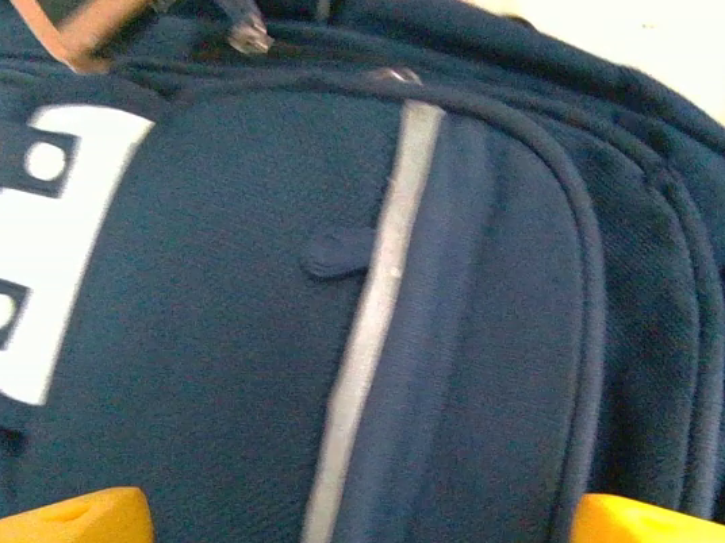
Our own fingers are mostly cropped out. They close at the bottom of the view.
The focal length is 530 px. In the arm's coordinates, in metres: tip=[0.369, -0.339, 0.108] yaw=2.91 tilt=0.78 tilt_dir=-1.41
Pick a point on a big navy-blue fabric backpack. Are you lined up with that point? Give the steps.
Big navy-blue fabric backpack: pixel (382, 287)
Spot straight below the gripper: (406, 508)
Error right in the image ≈ -0.005 m
Error up in the image ≈ 0.052 m
Image right, in the arm's axes = (cos(yaw), sin(yaw)) = (cos(2.91), sin(2.91)) = (-0.973, 0.230)
Image up, in the arm's axes = (-sin(yaw), cos(yaw)) = (-0.230, -0.973)
Move = error right · image right + error up · image up = -0.005 · (-0.973, 0.230) + 0.052 · (-0.230, -0.973) = (-0.007, -0.052) m
Goal = tip + move = (0.369, -0.339) + (-0.007, -0.052) = (0.362, -0.391) m
Distance to move = √((-0.007)² + (-0.052)²) = 0.052 m
Lined up (within 0.02 m)? 0.052 ≥ 0.02, so no
